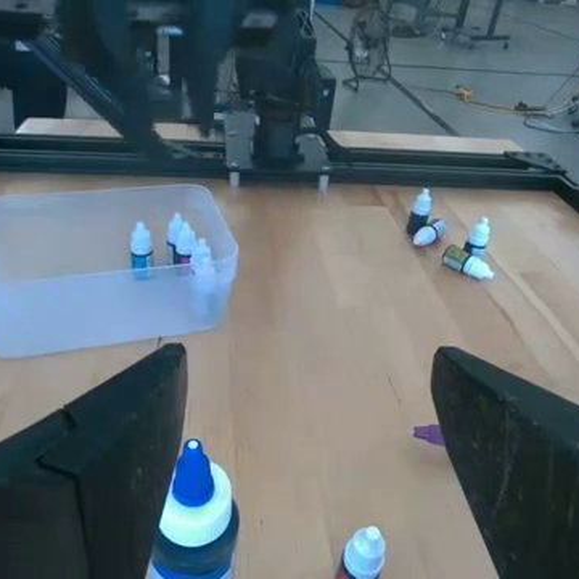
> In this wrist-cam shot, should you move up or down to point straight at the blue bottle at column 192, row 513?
down
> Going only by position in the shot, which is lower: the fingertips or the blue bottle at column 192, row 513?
the blue bottle at column 192, row 513
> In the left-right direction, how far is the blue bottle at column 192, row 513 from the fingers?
left: 3.6 cm
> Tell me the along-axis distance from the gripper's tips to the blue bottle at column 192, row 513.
4.3 cm
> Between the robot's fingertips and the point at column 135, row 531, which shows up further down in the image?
the point at column 135, row 531
